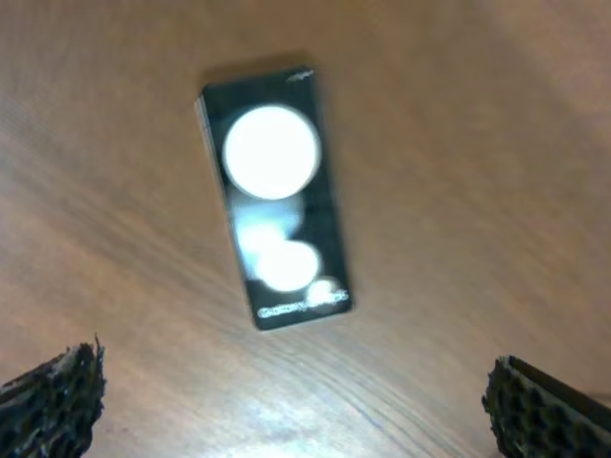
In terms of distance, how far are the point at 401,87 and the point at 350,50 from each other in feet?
0.13

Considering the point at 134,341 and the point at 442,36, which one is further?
the point at 134,341

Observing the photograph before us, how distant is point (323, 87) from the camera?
0.26m

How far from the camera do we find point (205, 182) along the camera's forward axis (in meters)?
0.26

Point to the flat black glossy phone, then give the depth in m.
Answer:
(275, 202), 0.267 m

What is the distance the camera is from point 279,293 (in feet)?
0.92

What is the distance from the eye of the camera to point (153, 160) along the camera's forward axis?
25.6 cm

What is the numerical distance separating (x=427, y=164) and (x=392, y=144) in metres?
0.03

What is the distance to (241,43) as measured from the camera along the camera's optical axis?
9.71 inches

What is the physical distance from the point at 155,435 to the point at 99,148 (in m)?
0.21

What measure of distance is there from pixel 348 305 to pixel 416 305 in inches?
2.09

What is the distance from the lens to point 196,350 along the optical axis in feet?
0.94

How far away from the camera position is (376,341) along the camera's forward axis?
0.30 m

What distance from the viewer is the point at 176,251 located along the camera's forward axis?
0.887ft

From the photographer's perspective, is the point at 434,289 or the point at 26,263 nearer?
the point at 26,263

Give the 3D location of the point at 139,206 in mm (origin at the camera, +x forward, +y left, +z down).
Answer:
(261, 105, -14)

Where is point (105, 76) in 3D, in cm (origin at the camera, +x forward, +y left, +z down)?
(24.1, 11.8, -9.0)
